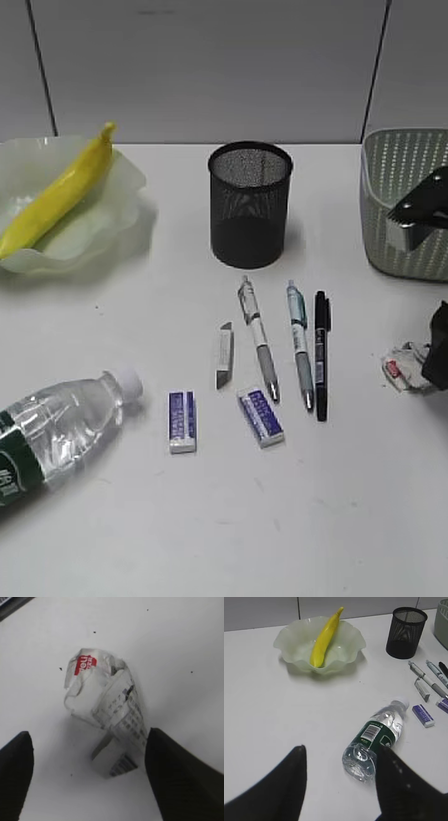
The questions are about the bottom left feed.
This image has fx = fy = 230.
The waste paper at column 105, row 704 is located 4.5 centimeters from the end effector's fingertips.
